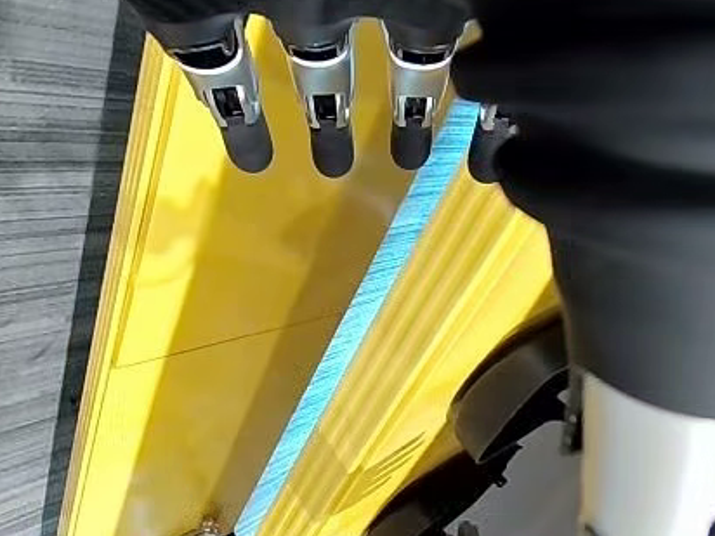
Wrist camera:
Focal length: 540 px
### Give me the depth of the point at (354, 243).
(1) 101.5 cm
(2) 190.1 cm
(1)

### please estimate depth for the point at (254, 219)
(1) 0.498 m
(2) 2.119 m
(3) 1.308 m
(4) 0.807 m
(4)

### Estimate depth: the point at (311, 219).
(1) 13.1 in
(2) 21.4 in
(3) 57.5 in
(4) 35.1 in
(4)

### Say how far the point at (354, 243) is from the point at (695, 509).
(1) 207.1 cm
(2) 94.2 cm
(2)

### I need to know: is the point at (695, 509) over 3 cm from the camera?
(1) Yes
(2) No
(1)

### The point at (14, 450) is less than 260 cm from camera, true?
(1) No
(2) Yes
(2)

